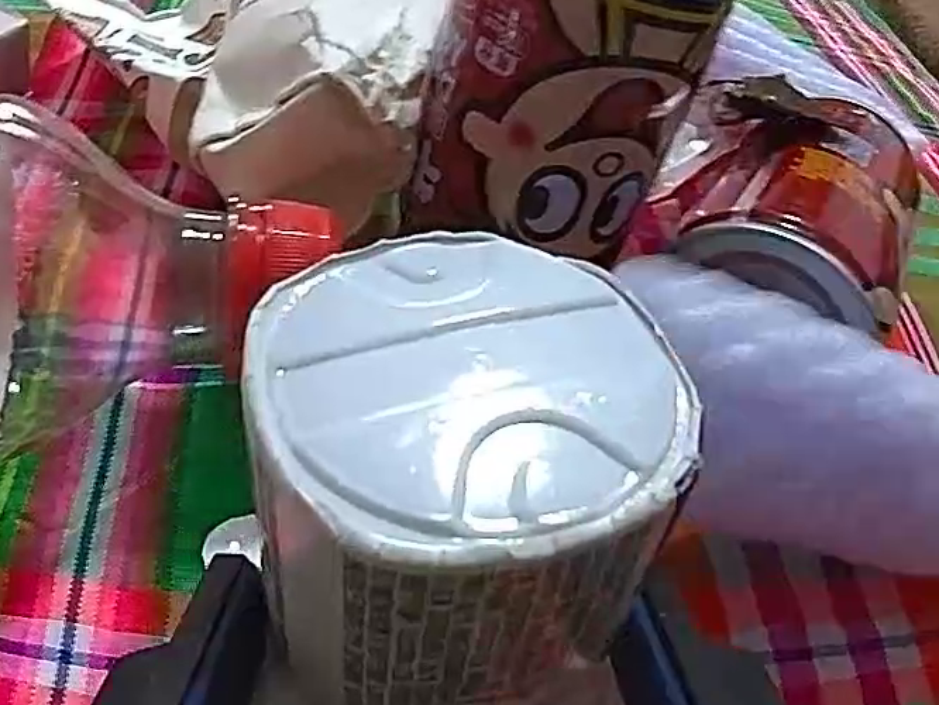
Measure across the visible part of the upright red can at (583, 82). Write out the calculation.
Physical span ≈ 4.3 cm
Edges: (452, 43), (678, 110)
Apparent span = √((678 − 452)² + (110 − 43)²) = 236 px
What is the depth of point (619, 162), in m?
0.155
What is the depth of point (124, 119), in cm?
21.2
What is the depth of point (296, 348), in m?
0.089
